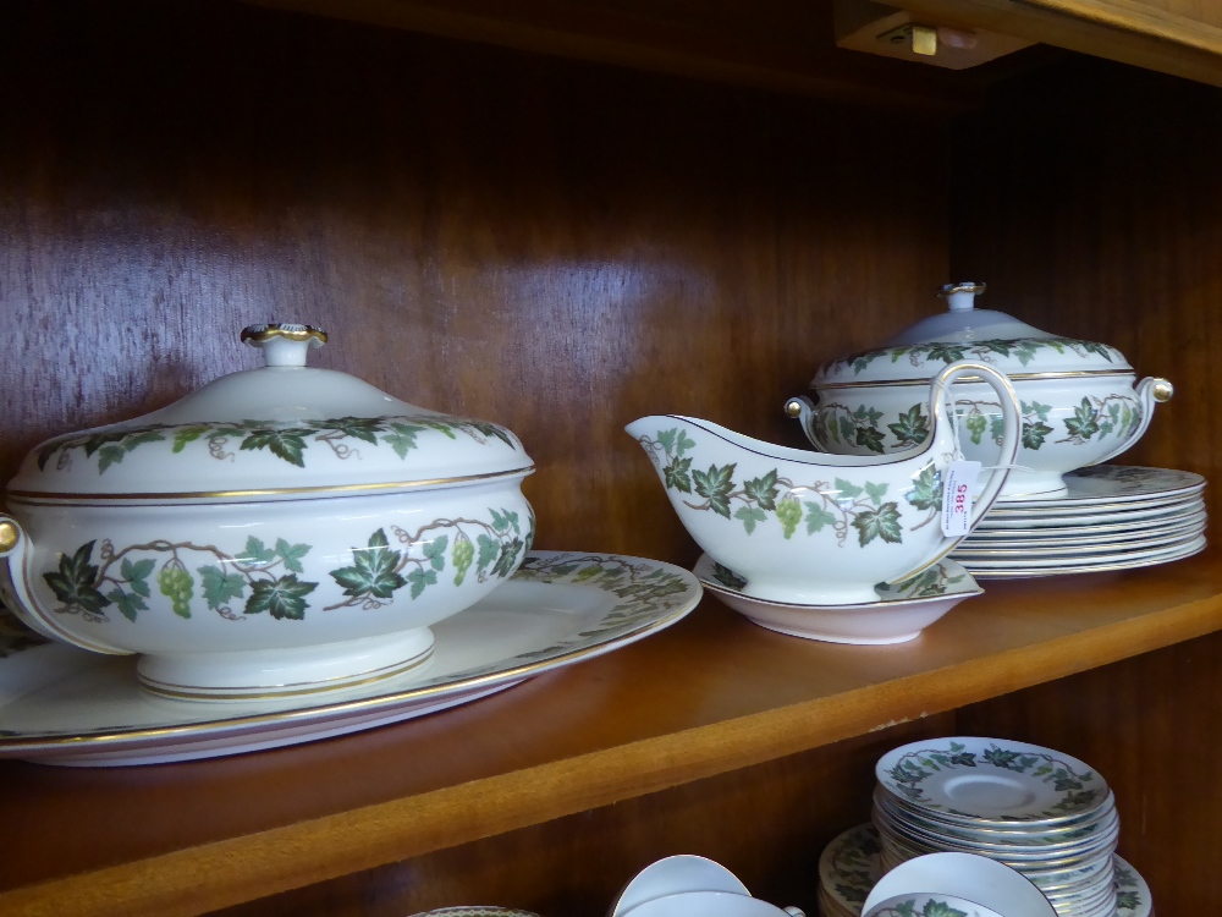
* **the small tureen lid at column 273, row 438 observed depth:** 22.2 inches
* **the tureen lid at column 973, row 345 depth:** 32.5 inches
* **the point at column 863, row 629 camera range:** 27.5 inches
